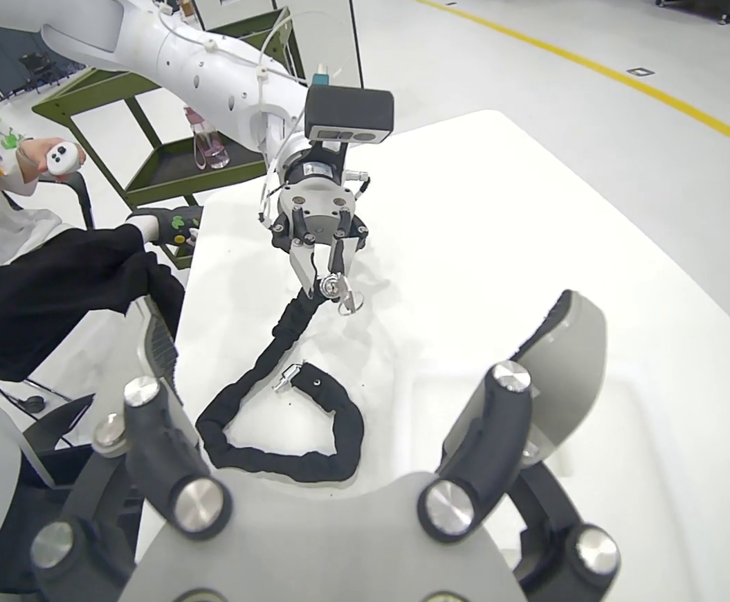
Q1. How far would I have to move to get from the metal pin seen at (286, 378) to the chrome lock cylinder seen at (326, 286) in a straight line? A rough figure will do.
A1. About 6 in.

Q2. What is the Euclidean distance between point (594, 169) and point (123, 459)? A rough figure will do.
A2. About 66 in.

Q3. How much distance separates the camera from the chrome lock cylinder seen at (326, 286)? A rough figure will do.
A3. About 10 in.

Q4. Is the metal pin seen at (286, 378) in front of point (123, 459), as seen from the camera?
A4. No.

